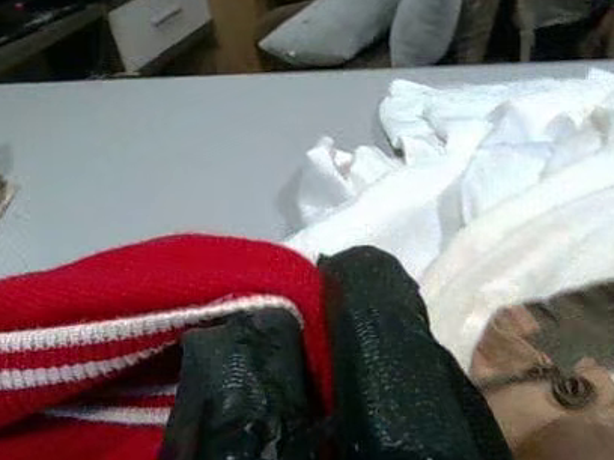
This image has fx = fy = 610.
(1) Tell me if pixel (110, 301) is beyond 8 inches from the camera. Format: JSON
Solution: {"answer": false}
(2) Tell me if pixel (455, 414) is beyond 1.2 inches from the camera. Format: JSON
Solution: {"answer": true}
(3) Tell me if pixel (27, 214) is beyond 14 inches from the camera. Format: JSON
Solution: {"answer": true}
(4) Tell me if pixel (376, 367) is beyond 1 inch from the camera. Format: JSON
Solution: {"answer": true}
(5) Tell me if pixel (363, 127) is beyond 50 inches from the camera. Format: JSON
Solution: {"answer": false}
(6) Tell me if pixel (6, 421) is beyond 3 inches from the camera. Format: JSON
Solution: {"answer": true}
